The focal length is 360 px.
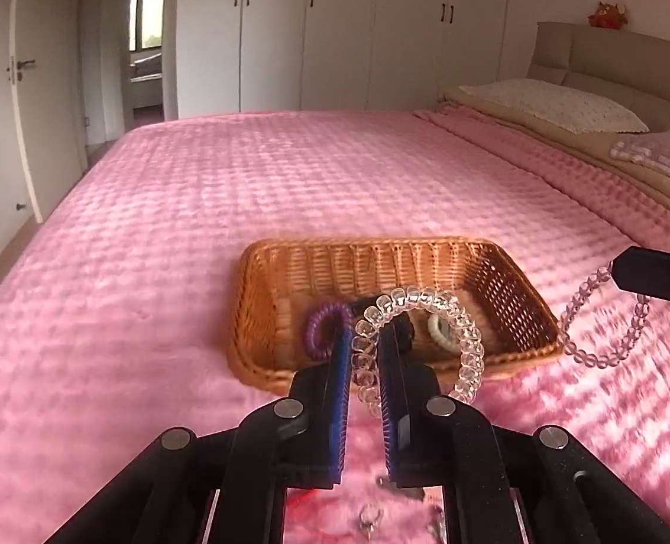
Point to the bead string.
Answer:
(592,330)

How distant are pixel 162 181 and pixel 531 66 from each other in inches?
74.30

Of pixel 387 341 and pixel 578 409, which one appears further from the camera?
pixel 578 409

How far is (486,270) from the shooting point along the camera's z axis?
1.312 ft

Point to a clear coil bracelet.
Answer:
(471, 360)

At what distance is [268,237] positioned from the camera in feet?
1.65

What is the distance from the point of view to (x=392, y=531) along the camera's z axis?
20.1 centimetres

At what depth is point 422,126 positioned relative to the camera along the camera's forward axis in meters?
1.19

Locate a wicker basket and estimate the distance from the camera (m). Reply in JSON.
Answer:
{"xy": [272, 283], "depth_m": 0.392}

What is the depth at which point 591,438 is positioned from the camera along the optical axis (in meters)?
0.24

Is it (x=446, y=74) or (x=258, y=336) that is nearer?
(x=258, y=336)

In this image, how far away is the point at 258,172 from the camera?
71.3cm

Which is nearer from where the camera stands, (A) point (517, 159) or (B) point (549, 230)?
(B) point (549, 230)

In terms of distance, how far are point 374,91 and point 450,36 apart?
0.64 m

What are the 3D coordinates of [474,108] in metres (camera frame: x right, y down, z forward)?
(0.570, -0.675, 1.316)

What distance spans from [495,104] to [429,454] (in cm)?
147.1

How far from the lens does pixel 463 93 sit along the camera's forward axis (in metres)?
1.38

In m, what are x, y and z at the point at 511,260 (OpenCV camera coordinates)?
(0.195, -0.011, 0.372)

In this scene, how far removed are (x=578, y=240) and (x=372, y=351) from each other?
615 mm

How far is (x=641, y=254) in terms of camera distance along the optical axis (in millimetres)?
121
